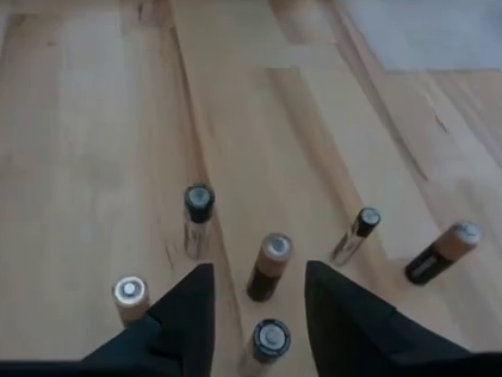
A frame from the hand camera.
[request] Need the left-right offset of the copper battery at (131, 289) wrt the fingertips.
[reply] 1.7 in to the left.
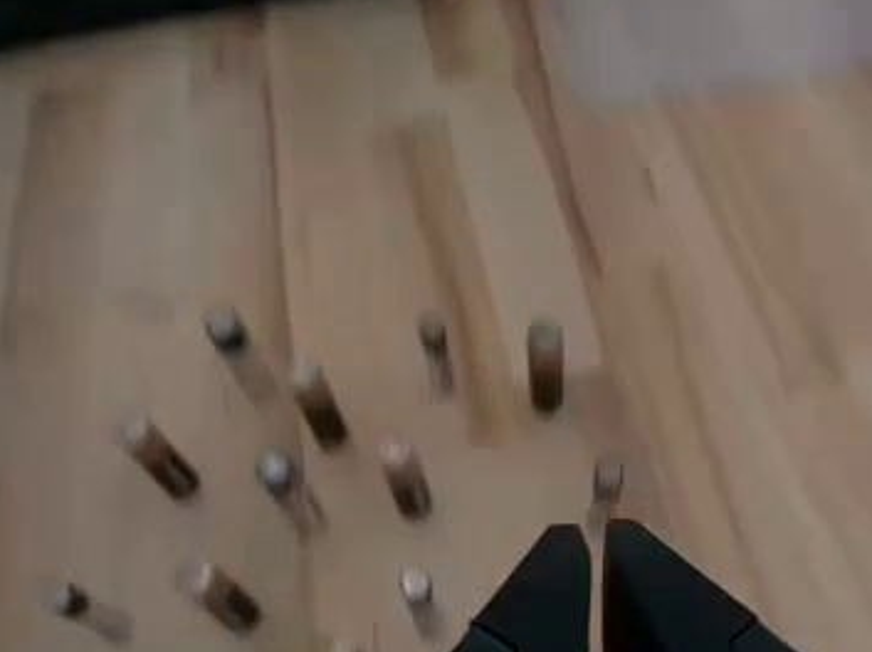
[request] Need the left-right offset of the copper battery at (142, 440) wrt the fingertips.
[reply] 5.4 in to the left.
